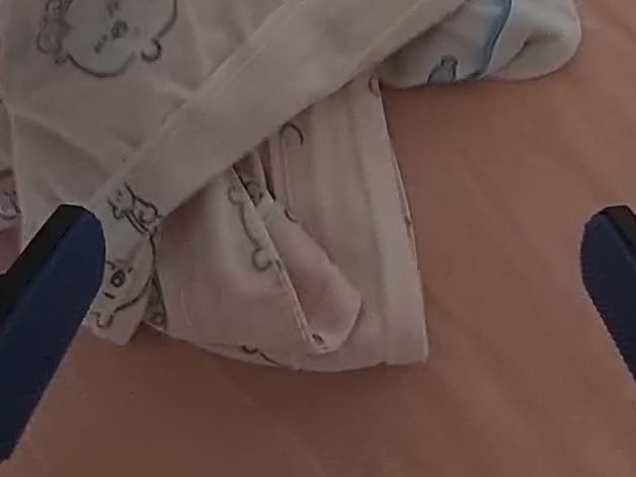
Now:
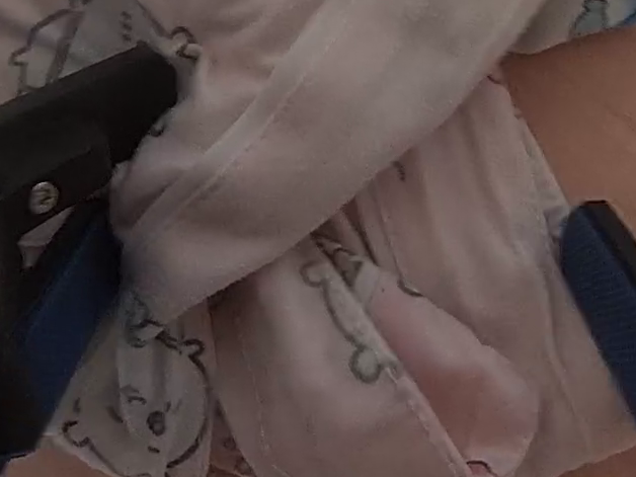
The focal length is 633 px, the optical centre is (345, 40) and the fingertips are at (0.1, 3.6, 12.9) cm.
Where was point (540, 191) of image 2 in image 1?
[392, 172]
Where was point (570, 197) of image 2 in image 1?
[406, 184]
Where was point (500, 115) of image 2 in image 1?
[375, 119]
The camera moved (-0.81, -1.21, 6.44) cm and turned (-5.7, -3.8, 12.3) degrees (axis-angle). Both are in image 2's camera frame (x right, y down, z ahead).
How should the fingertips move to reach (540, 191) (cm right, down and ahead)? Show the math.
Same point in image 1: (392, 172)
Lens distortion: large, but it has little effect on this depth
Without the rotation = (392, 172) rotated by (5.7, 3.8, -12.3) degrees = (453, 91)
Parallax in y = 91 - 191 = -100 px
Pixels from centre = 91 - 40 = 51 px
Depth = (focal length · move down - pixels from centre · move ahead) / parallax = (633 · (-1.21) - 51 · 6.44) / (-100) = (-765.93 - 328.44) / (-100) = -1094.37 / (-100) = 10.9 cm
Right of the camera ≈ 3.5 cm
Down from the camera ≈ 2.8 cm
Offset = (right, down, depth) - fingertips = (3.5, 2.8, 10.9) - (0.1, 3.6, 12.9) = (3.4, -0.8, -2.0) cm
Between the fingers? maybe
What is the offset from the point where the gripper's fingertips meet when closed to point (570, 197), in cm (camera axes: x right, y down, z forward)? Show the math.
Same point in image 1: (406, 184)
Lens distortion: too large to triangulate
Depth by eye ≈ 11.8 cm
Right of the camera ≈ 4.5 cm
Down from the camera ≈ 3.1 cm
Offset = (right, down, depth) - fingertips = (4.5, 3.1, 11.8) - (0.1, 3.6, 12.9) = (4.4, -0.5, -1.1) cm
Between the fingers? maybe
